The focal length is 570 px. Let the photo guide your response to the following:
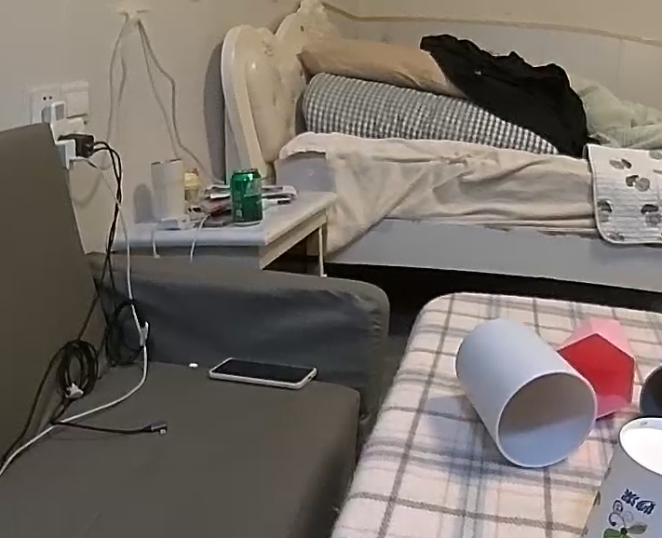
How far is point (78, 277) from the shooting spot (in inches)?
36.39

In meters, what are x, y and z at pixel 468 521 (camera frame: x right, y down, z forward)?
(0.075, 0.141, 0.292)

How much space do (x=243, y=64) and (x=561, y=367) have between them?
1476 mm

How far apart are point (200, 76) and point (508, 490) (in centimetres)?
148.5

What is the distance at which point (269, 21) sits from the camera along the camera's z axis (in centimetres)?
192.4

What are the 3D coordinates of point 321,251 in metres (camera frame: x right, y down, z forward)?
(-0.027, -0.048, 1.589)

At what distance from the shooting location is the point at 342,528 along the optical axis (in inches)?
11.68

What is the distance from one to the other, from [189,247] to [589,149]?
1112 millimetres

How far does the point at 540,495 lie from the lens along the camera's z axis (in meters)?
0.309

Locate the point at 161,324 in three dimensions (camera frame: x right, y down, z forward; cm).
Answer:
(-29.7, 8.4, 97.4)

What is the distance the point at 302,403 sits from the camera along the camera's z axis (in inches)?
32.16

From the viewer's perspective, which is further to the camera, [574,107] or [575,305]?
[574,107]

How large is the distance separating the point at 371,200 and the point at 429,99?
42.6 cm

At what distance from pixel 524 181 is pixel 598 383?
47.63 inches

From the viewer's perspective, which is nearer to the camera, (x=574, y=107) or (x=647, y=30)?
(x=574, y=107)

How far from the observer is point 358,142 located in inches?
66.12

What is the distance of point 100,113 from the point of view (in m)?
1.161

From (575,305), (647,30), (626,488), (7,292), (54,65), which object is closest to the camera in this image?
(626,488)

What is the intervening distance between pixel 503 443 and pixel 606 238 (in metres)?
1.256

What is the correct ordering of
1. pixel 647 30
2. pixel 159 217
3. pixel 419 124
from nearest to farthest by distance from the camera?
pixel 159 217
pixel 419 124
pixel 647 30

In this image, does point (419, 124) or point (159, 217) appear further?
point (419, 124)

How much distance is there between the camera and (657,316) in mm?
590

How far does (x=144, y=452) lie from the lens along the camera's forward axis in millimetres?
716
